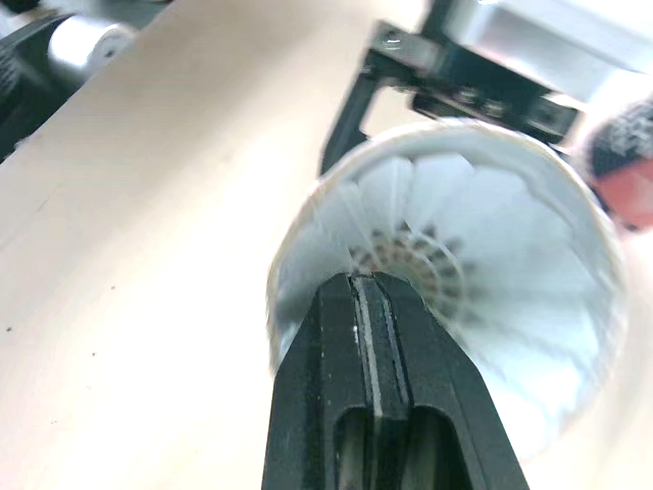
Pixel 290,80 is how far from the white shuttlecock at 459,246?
6.3 inches
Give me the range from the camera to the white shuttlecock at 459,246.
4.2 inches
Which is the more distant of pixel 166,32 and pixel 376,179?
pixel 166,32
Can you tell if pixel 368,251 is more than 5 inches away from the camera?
no
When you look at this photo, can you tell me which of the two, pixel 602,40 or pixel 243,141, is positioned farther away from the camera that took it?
pixel 243,141
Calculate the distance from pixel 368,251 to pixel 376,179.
1.0 inches
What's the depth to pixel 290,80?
8.8 inches
